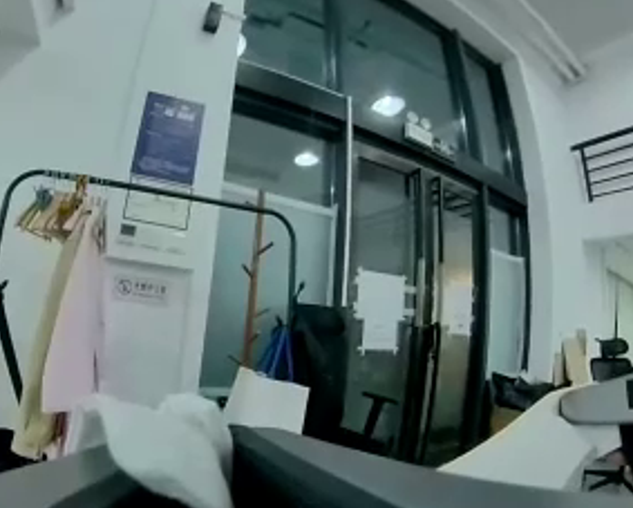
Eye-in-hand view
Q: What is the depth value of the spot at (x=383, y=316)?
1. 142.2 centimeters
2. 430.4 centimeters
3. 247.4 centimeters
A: 3.
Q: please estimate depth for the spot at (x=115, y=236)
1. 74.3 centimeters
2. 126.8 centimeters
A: 2.
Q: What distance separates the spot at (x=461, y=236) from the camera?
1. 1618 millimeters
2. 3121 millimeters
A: 2.
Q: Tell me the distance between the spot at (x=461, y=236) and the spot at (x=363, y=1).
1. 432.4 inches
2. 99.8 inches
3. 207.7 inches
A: 2.
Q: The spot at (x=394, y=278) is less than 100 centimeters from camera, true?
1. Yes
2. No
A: 2.
